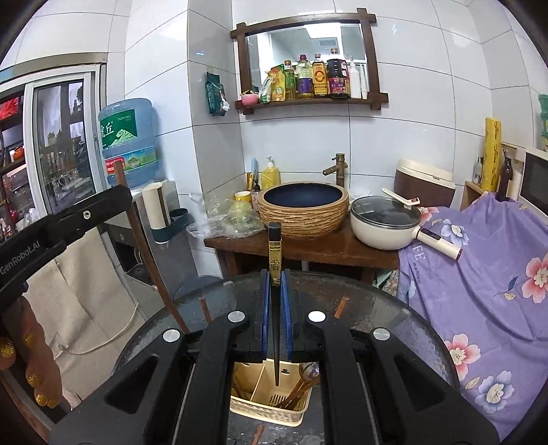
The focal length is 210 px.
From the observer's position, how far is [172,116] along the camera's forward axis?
0.758 metres

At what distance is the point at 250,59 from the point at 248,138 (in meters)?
0.478

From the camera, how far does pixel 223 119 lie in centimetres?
94.4

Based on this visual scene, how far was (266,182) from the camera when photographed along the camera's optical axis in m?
1.099

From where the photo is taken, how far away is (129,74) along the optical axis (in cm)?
72.8

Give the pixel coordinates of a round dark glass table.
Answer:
(394, 308)

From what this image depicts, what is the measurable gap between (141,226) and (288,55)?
108.1 centimetres

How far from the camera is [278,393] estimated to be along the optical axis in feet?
0.848

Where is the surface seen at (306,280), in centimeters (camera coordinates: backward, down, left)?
(-60.7, 17.9, -9.9)

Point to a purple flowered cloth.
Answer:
(480,274)

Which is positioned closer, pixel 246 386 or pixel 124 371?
pixel 124 371

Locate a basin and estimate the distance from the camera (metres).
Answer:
(303, 209), 0.726 metres

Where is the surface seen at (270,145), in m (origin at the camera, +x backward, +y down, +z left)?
(-1.094, -0.409, 0.015)

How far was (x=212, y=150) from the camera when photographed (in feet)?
2.960

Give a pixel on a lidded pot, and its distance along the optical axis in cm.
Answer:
(384,223), 62.9 cm

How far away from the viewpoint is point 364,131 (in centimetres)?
90.0

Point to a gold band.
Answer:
(275, 260)

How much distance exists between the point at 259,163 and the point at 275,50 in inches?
26.14

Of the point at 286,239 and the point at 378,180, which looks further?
the point at 378,180

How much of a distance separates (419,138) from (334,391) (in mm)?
1138

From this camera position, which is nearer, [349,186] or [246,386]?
[246,386]

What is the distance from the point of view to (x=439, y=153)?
788 millimetres
